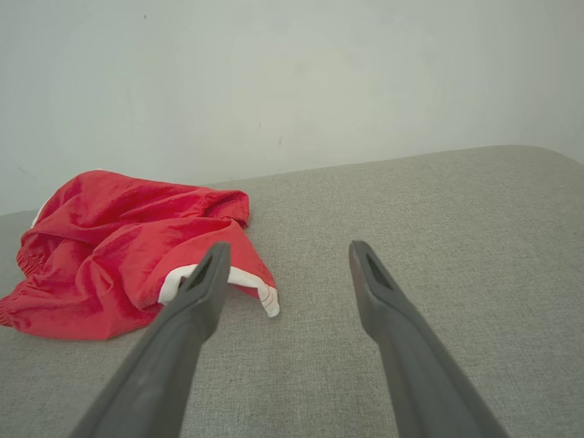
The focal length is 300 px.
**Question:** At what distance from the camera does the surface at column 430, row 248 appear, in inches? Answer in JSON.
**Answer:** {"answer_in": 10.3}

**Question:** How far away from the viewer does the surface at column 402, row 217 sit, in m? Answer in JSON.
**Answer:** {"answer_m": 0.300}

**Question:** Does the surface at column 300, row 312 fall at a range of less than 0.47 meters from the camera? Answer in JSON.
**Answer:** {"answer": true}

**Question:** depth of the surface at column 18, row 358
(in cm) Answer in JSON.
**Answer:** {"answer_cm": 23.1}

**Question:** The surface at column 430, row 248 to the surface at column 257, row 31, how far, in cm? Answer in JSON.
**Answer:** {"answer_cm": 43.1}

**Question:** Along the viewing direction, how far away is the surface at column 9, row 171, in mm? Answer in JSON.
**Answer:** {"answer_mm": 627}

